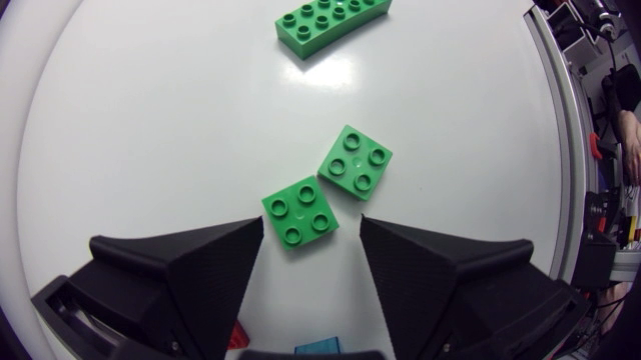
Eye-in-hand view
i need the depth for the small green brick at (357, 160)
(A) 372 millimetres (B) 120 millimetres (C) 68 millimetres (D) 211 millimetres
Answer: (B)
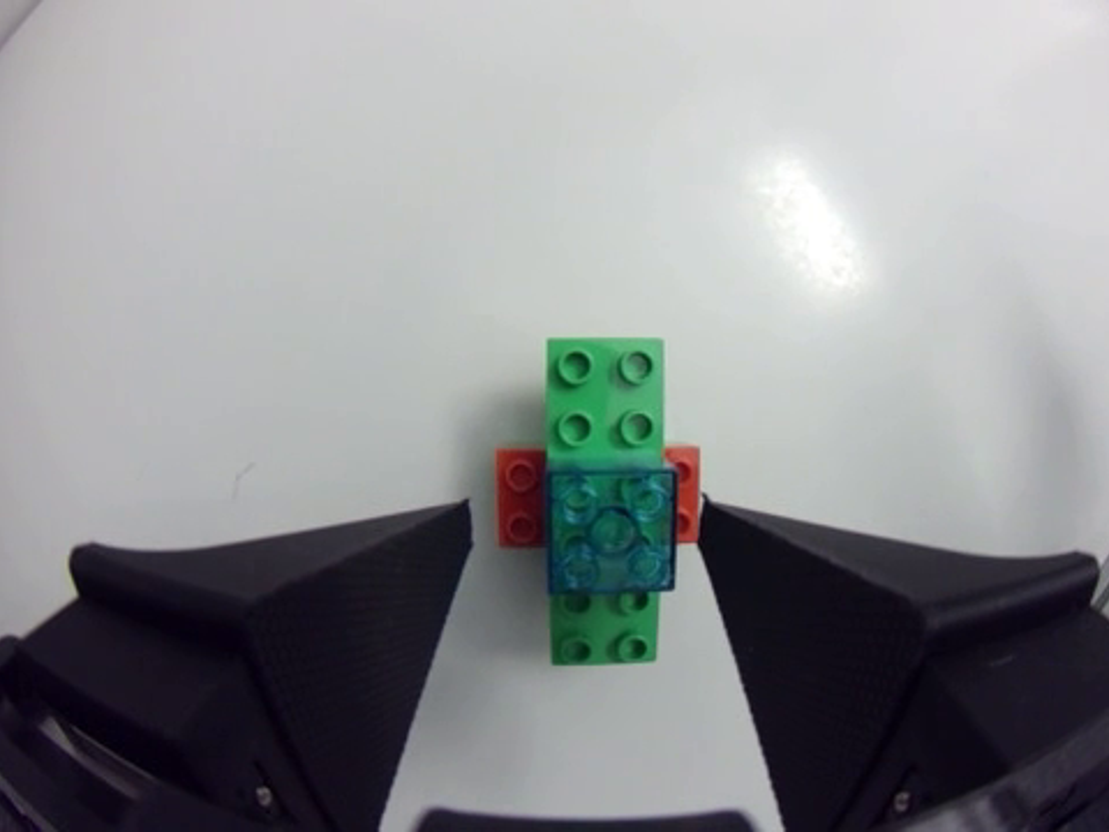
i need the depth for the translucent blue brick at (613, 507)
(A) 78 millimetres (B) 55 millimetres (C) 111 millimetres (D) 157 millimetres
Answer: (C)
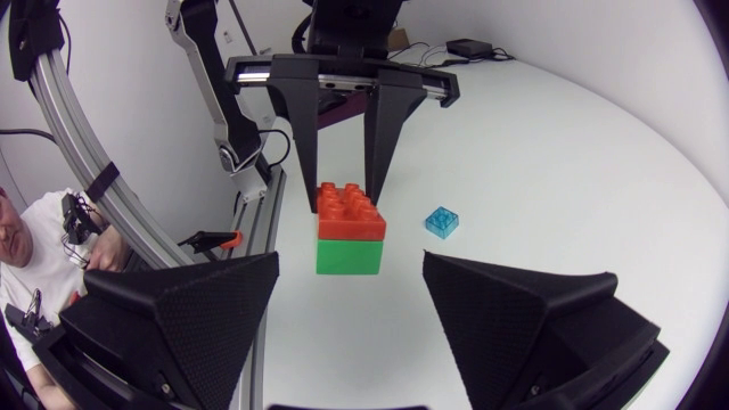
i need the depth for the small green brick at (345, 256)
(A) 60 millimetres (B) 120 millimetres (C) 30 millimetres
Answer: (B)
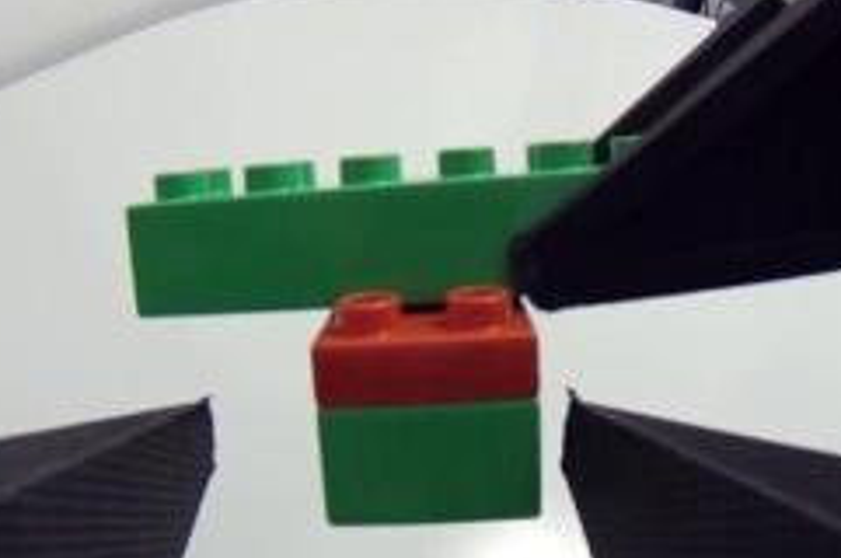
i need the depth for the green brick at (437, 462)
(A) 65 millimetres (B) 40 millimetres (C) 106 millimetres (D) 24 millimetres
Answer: (C)
